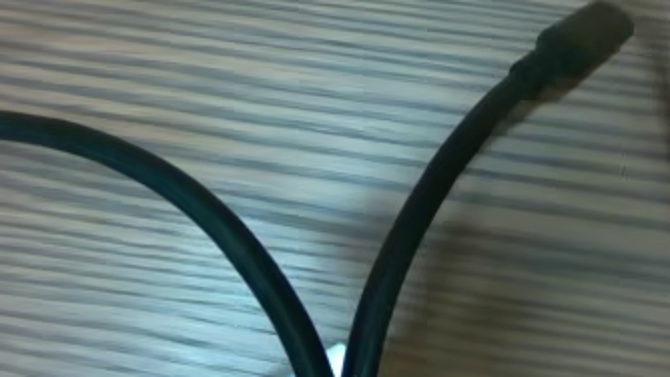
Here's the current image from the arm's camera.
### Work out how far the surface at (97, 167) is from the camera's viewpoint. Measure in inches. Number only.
5.9

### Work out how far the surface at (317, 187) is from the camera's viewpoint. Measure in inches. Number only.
5.7

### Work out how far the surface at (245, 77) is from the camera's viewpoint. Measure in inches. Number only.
5.9

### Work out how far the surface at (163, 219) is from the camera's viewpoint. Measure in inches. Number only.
5.8

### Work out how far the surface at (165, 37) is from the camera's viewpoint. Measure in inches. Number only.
6.0

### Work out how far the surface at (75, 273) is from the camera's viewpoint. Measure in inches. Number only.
5.9

